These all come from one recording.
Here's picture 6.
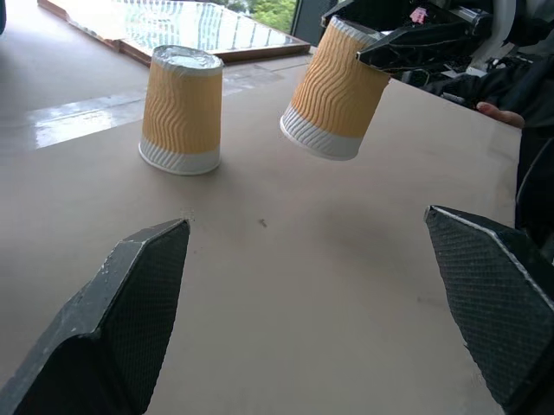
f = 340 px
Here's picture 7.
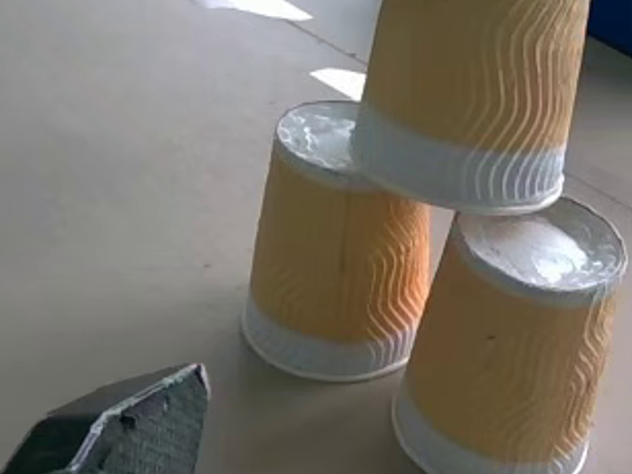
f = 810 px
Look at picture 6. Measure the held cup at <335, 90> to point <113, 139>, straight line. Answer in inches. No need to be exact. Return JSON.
{"value_in": 8}

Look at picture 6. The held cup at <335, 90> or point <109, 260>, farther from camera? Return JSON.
{"value": "held cup at <335, 90>"}

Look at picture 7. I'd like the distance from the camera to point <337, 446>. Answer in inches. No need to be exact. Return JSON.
{"value_in": 11}

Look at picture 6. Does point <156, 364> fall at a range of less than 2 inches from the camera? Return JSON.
{"value": false}

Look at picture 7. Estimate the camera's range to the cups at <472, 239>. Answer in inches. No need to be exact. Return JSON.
{"value_in": 9}

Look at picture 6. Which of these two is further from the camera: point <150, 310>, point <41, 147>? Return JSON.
{"value": "point <41, 147>"}

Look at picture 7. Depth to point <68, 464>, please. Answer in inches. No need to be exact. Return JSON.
{"value_in": 3}

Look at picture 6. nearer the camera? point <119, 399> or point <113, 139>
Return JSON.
{"value": "point <119, 399>"}

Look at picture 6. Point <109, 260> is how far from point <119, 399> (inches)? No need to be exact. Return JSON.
{"value_in": 1}

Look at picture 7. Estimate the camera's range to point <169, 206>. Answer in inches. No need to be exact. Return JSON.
{"value_in": 15}

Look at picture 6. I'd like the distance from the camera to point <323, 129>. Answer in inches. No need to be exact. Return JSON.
{"value_in": 10}

